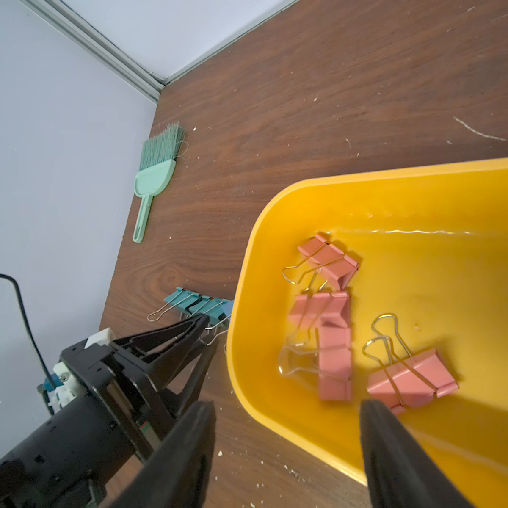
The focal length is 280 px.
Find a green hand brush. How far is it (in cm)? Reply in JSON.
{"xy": [161, 147], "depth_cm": 53.2}
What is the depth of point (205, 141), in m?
0.461
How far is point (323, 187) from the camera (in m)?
0.219
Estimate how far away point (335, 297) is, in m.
0.244
